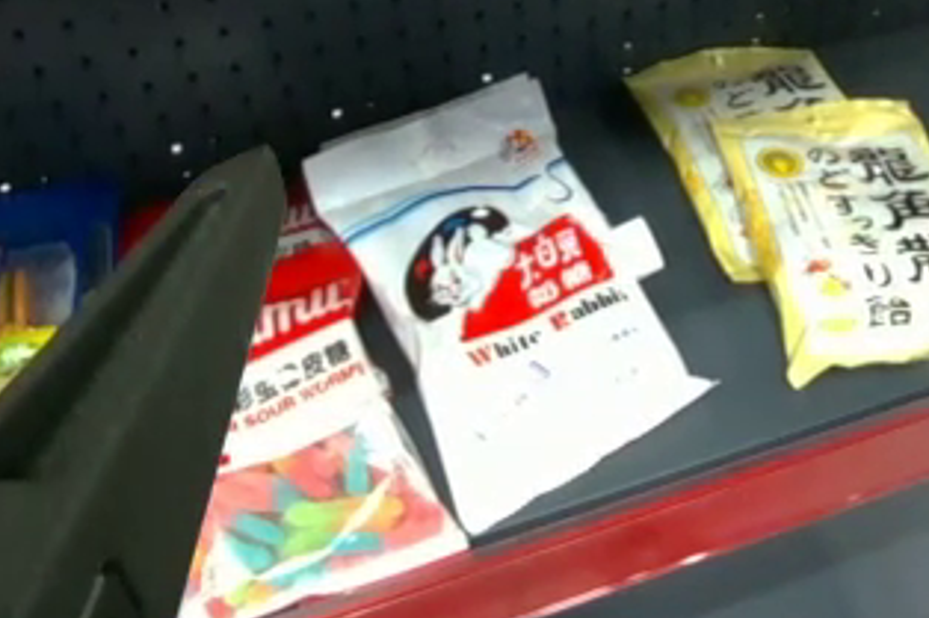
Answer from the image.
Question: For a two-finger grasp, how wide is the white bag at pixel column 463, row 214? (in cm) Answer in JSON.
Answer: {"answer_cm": 11.9}

